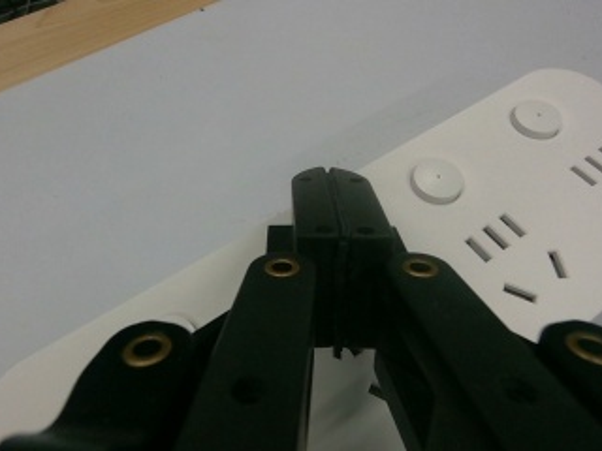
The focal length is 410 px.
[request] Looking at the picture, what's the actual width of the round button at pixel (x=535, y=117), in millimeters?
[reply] About 16 millimeters.
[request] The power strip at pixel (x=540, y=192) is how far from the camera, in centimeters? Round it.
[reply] It's about 12 centimeters away.
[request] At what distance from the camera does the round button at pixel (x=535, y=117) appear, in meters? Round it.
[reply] Depth: 0.13 meters.
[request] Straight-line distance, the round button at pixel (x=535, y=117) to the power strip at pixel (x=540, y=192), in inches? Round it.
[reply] I'd say 1 inch.
